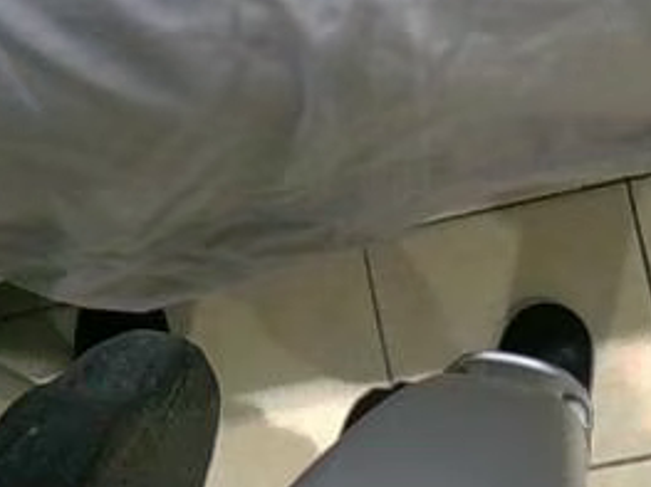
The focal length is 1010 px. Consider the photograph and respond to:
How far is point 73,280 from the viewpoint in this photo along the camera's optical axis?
464 millimetres

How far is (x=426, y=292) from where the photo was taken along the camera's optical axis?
695 millimetres

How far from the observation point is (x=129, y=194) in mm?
348

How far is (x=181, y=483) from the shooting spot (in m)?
0.093

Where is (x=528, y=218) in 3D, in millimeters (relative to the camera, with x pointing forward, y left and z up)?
(682, -142, 17)

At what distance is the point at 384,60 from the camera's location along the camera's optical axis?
0.948ft

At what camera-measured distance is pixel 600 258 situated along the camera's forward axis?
0.670 metres

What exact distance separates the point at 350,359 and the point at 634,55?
425 millimetres

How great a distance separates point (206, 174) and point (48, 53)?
0.254 feet

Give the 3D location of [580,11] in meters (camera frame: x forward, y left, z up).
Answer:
(0.280, -0.073, 0.066)

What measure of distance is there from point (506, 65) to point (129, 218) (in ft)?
0.483

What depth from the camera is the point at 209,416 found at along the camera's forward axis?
10.4 cm

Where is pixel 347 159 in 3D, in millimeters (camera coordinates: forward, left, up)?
(345, -9, 28)

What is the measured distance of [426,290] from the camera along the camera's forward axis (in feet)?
2.283

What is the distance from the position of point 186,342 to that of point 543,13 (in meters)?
0.206

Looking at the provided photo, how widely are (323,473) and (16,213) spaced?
0.583ft

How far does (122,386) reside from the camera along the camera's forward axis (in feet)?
0.280

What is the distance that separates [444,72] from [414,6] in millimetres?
31
